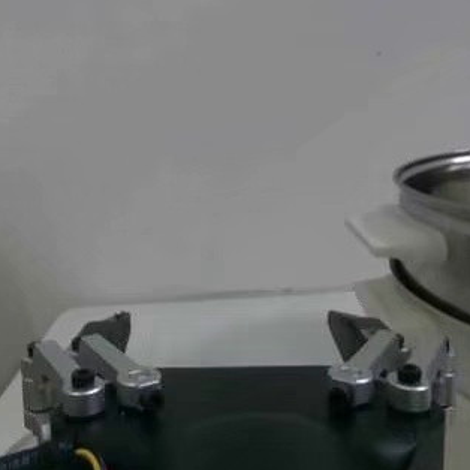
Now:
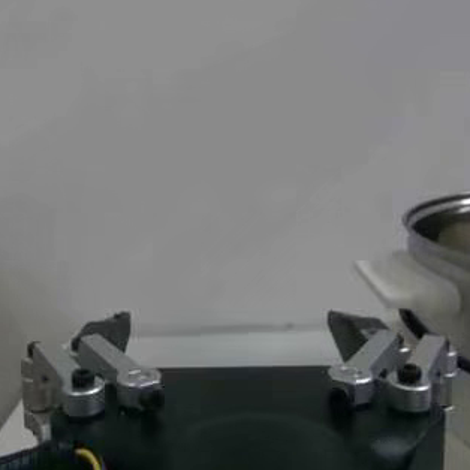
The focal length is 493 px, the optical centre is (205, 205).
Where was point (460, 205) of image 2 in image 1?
[451, 163]
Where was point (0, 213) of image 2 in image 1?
out of view
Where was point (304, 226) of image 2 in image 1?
[301, 193]
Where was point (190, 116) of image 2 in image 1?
[185, 83]
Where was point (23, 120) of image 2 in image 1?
[18, 91]
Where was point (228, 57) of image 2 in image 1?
[222, 22]
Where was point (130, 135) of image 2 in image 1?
[126, 104]
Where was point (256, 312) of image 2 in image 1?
[254, 278]
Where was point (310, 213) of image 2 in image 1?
[307, 179]
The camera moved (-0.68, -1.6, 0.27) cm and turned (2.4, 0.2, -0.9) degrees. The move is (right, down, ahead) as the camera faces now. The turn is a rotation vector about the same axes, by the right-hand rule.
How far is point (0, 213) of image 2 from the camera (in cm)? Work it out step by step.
Same point in image 1: out of view, so can't triangulate
Depth ≈ 69.4 cm
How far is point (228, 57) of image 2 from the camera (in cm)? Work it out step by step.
Same point in image 1: (222, 22)
Lens distortion: small
Corrected for the turn = (222, 22) rotated by (-2.4, -0.2, 0.9) degrees = (223, 45)
Parallax in y = 45 − 57 = -12 px
Pixels from centre = 45 − 205 = -160 px
Depth = (focal length × move down − pixels from centre × move ahead) ÷ parallax = (493 × (-1.6) − (-160) × 0.27) ÷ (-12) = (-788.8 − (-43.2)) ÷ (-12) = -745.6 ÷ (-12) = 62.1 cm
